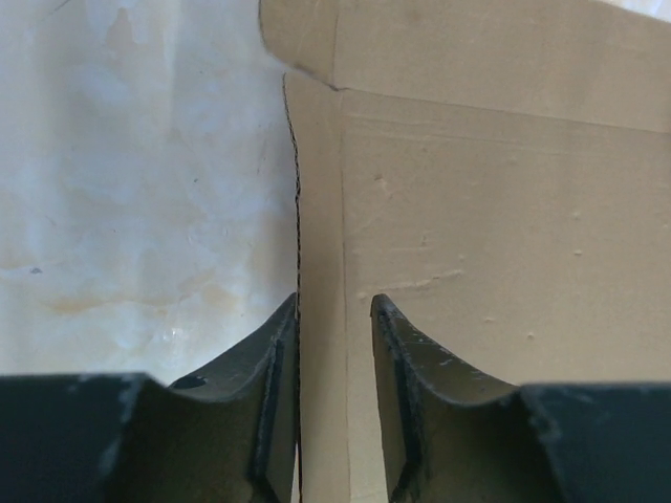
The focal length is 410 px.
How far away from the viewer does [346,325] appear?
0.674ft

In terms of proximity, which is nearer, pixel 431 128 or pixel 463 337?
pixel 431 128

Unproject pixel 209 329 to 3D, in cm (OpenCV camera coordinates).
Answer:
(-6.0, 3.5, 18.5)

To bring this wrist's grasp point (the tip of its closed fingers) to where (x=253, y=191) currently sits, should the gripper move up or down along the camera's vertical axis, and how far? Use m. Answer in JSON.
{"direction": "up", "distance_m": 0.045}

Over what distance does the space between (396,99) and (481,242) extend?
89mm

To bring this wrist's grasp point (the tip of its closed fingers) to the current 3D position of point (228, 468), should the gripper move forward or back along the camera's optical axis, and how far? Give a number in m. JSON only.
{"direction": "back", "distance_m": 0.093}

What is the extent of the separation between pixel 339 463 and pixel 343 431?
0.69 inches

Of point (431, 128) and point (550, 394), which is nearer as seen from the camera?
point (550, 394)

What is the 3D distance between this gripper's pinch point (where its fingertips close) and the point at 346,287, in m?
0.05

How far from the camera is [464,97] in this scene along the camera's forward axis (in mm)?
193

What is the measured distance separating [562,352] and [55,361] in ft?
0.90

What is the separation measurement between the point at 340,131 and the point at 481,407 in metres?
0.15

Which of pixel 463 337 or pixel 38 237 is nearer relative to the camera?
pixel 38 237

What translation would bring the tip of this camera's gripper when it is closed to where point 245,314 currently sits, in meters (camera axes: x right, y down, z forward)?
(-0.045, 0.010, 0.041)

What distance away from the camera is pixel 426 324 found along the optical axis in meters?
0.22

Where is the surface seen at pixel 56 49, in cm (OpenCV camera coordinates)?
(-9.4, -6.7, 13.4)

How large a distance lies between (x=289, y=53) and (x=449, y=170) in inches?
3.60

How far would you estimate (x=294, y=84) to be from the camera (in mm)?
166

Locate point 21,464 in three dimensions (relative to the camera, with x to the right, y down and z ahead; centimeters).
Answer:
(-2.4, 1.6, 3.0)

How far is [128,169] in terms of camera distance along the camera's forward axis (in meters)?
0.15

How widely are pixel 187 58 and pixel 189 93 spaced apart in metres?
0.01

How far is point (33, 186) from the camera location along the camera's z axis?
0.14m

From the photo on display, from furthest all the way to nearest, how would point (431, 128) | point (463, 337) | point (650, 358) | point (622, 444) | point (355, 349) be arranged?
point (650, 358), point (463, 337), point (355, 349), point (431, 128), point (622, 444)

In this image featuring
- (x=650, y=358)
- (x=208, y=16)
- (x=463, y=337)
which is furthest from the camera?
(x=650, y=358)

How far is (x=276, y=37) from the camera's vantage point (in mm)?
158

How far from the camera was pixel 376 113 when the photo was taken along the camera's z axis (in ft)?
0.59

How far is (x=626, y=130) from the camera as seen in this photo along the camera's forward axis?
0.769ft
